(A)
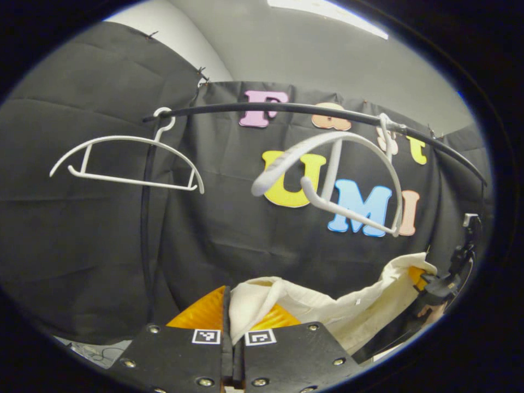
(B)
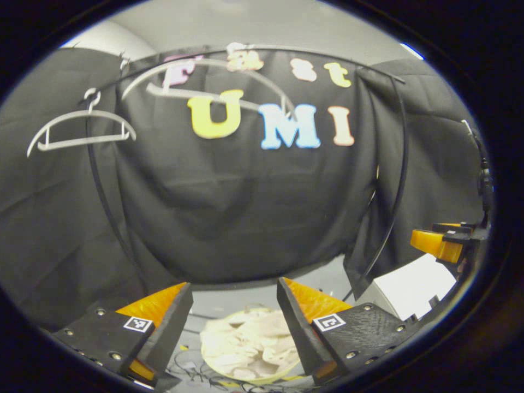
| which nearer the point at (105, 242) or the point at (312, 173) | The point at (105, 242) |
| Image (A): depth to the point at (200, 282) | 87 cm |
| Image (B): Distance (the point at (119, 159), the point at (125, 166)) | 8 cm |
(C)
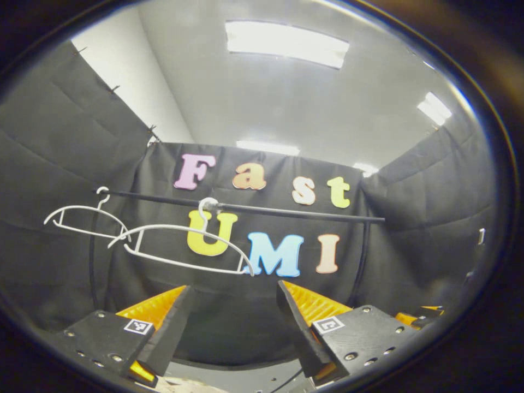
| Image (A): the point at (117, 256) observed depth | 60 cm |
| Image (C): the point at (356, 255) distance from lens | 118 cm |
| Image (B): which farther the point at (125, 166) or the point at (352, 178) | The point at (352, 178) |
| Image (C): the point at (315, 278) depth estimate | 110 cm |
